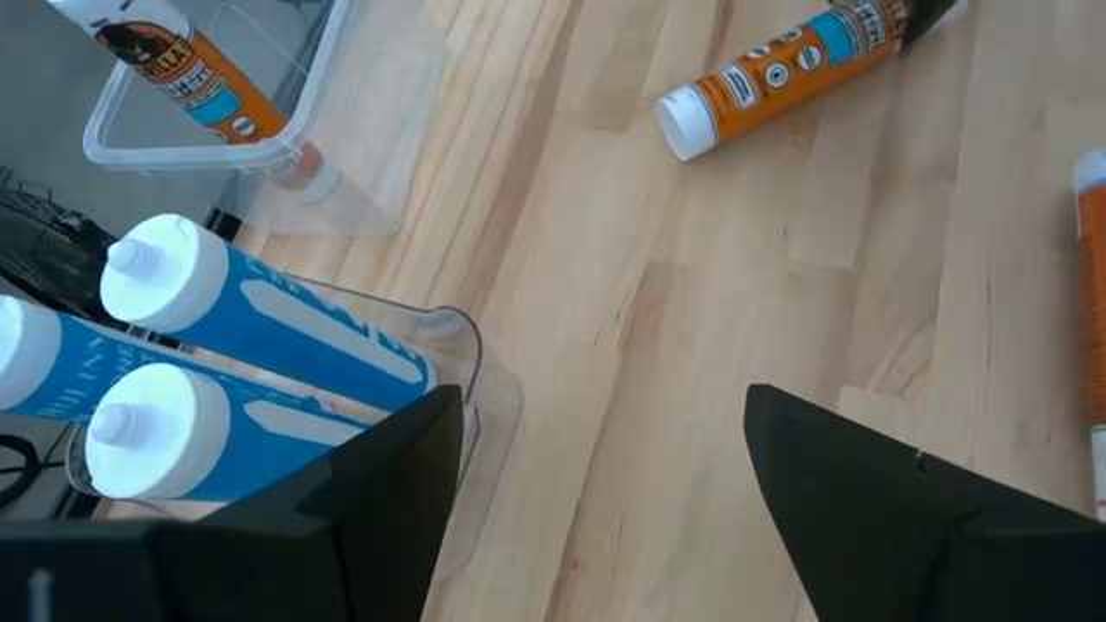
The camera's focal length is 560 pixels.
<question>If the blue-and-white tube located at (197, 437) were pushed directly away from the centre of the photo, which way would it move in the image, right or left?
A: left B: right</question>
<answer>A: left</answer>
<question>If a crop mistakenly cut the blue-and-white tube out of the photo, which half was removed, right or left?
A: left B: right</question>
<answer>A: left</answer>
